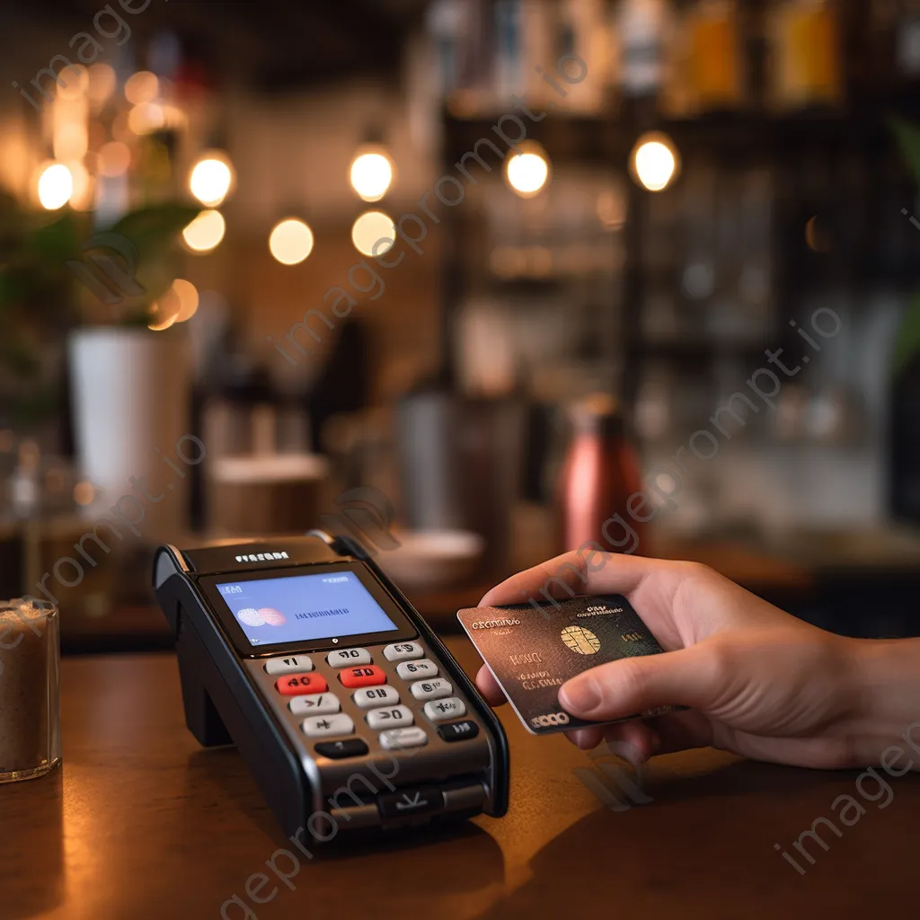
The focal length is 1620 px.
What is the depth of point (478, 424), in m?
1.51
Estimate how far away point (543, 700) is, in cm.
63.0
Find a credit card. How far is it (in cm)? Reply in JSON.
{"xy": [554, 651], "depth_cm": 65.7}
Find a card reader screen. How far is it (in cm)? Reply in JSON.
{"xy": [304, 608], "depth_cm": 67.8}
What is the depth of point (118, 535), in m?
1.36
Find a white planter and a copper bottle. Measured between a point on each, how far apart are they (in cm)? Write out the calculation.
White planter: pixel (135, 429), depth ≈ 141.8 cm
Copper bottle: pixel (600, 482), depth ≈ 129.7 cm
Offset in the image plane ≈ 40.0 cm
Depth offset = 141.8 - 129.7 = 12.1 cm
Distance = √(offset in the image plane² + depth offset²) = √(40.0² + 12.1²) = 41.8 cm
